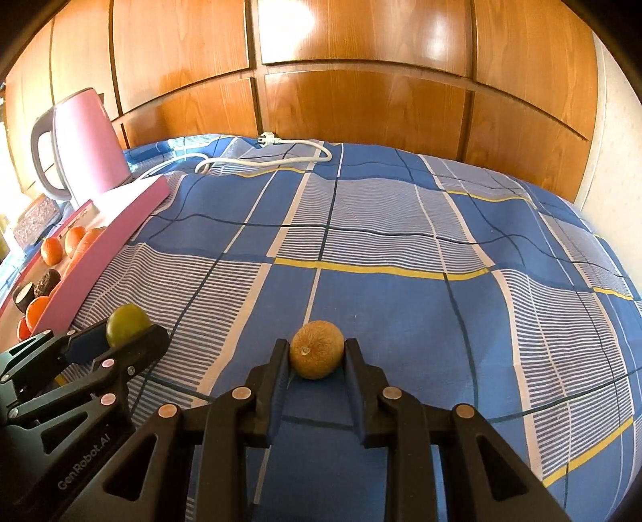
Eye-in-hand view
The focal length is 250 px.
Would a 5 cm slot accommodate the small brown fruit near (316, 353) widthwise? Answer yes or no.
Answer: yes
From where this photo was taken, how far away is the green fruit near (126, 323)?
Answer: roughly 10.8 cm
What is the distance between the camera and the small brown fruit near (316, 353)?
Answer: roughly 10.3 cm
